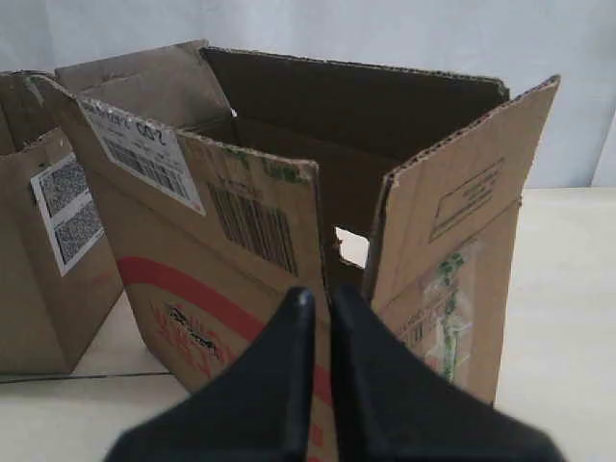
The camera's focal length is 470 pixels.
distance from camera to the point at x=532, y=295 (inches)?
about 18.2 in
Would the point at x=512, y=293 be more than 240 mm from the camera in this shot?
yes
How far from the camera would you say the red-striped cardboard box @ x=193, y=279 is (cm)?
about 25.4 cm
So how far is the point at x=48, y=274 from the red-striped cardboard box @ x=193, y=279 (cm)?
about 16.0 cm
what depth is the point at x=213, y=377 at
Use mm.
about 309 mm
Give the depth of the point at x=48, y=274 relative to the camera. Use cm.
about 34.9 cm
